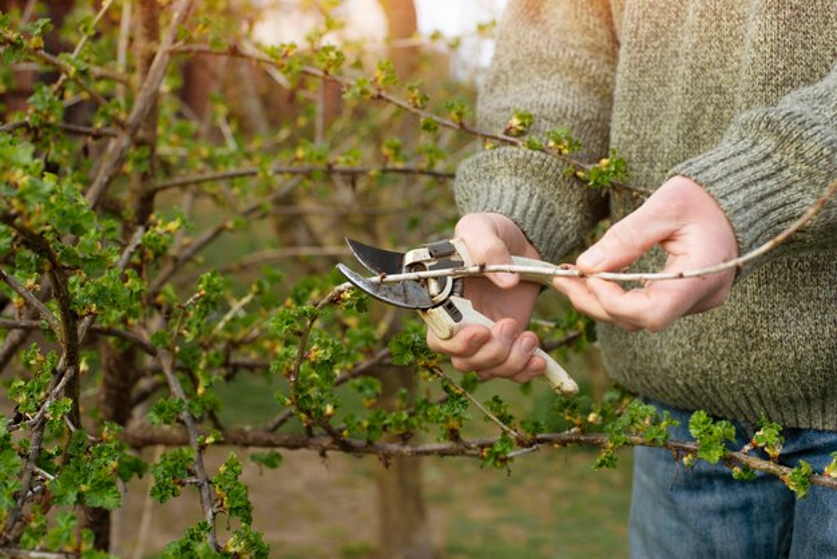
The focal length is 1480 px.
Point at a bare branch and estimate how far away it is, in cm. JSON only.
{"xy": [617, 274], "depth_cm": 93.2}
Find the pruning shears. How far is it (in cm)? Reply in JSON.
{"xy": [439, 292], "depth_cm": 105.8}
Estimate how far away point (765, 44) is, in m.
1.096
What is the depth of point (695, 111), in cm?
117.3
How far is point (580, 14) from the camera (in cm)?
131.9
